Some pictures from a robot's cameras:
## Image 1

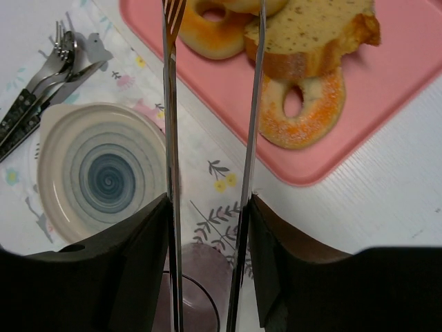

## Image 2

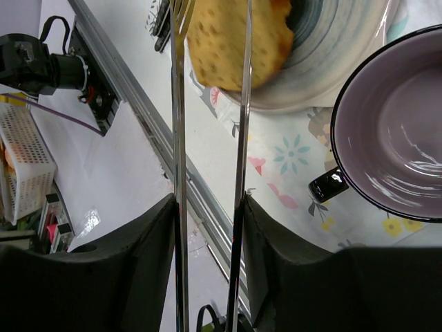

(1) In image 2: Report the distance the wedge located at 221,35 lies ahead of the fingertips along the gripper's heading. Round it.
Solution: Roughly 5 inches.
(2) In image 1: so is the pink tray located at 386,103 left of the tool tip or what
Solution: No
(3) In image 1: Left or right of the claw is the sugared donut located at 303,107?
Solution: It's right for the sugared donut located at 303,107.
